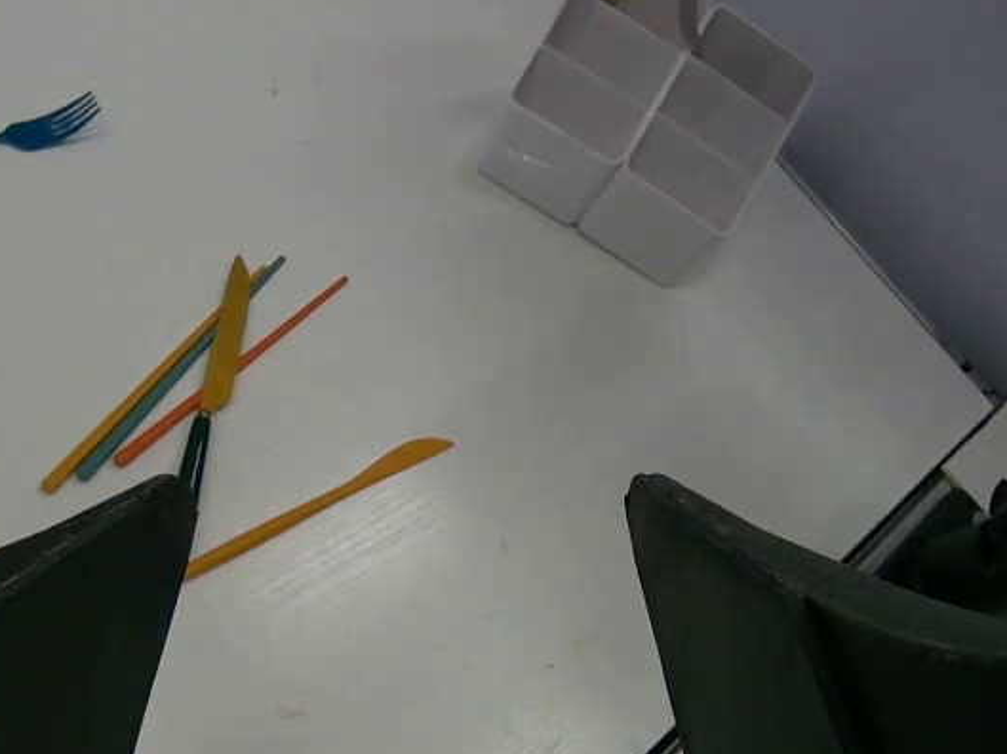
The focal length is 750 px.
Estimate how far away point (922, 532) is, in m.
0.56
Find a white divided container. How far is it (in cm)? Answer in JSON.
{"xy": [684, 187], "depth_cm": 54.6}
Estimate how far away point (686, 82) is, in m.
0.55
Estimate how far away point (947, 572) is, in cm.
49.5
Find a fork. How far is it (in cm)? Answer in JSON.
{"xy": [37, 134], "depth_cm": 45.6}
